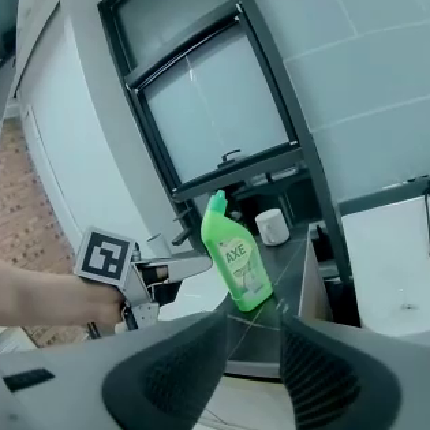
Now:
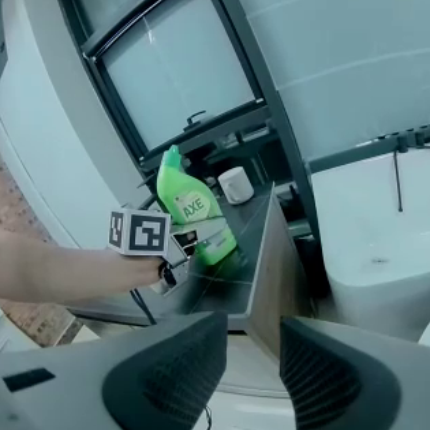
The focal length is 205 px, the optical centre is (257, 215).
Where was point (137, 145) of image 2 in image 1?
[171, 177]
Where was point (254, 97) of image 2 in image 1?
[288, 139]
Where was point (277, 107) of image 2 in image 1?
[310, 149]
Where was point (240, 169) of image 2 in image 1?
[278, 212]
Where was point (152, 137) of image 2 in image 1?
[186, 170]
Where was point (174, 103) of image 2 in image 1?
[210, 140]
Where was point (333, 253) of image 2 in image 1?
[367, 302]
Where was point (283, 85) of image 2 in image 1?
[316, 128]
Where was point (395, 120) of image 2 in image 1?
[424, 163]
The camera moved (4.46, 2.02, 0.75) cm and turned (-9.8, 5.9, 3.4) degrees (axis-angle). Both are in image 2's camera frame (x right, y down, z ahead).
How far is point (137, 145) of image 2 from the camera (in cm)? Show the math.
Same point in image 1: (171, 177)
Lens distortion: too large to triangulate
Depth by eye: about 118.2 cm
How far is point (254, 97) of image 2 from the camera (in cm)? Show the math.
Same point in image 1: (288, 139)
Lens distortion: too large to triangulate
Depth by eye: about 97.2 cm
